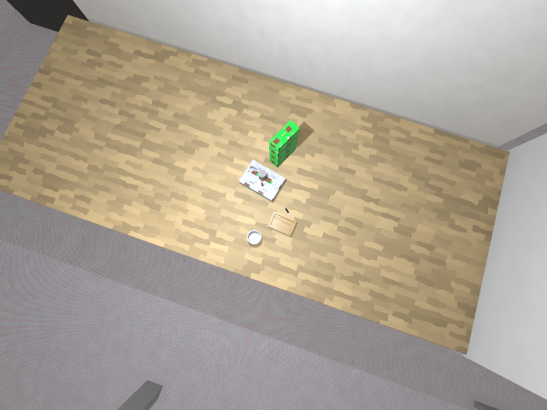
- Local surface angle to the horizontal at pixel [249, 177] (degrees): 0°
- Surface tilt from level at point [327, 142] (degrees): 0°
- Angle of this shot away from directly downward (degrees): 10°
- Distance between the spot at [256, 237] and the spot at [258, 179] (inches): 8.7 in
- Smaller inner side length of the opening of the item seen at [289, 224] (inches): 1.9 in
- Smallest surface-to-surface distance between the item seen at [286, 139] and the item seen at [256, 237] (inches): 10.3 in
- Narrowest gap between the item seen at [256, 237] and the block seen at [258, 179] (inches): 5.0 in
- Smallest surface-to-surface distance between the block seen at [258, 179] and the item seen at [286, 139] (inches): 1.1 in
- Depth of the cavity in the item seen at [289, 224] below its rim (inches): 0.4 in
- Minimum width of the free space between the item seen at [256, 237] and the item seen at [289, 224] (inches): 1.5 in
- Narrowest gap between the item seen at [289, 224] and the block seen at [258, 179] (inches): 1.5 in
